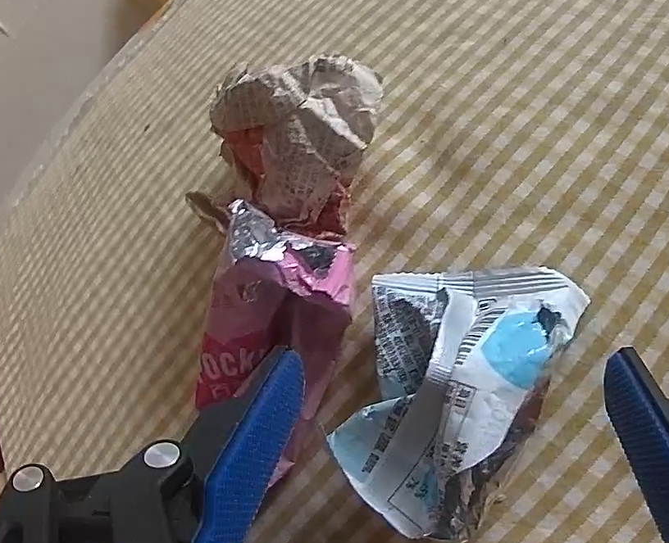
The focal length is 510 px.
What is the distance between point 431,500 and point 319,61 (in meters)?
0.15

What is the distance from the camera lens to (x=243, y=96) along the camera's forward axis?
166mm

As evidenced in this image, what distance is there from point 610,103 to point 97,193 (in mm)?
307

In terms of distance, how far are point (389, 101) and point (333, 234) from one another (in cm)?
7.2

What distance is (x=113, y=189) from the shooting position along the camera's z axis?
30.2cm

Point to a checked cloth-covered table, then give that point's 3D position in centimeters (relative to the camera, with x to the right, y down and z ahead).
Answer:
(657, 70), at (12.6, -8.0, 15.9)

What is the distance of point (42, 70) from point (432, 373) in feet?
2.33

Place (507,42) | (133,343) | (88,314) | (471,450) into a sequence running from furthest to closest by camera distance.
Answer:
(88,314)
(133,343)
(507,42)
(471,450)

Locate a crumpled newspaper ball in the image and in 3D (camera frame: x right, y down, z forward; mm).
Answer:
(297, 124), at (-14, -50, 170)

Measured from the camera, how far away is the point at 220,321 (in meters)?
0.16

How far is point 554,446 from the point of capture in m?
0.14

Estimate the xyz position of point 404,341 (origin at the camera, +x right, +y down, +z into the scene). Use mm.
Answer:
(20, 21, 147)

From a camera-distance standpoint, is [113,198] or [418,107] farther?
[113,198]

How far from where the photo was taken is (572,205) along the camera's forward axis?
160mm

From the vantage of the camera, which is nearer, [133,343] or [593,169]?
[593,169]

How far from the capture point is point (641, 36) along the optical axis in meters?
0.17

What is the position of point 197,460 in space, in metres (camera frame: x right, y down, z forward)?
(-0.025, 0.033, 0.083)

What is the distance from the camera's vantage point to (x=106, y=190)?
0.31 metres

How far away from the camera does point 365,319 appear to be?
185 mm

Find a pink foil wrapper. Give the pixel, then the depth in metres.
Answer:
[268, 324], 0.157 metres
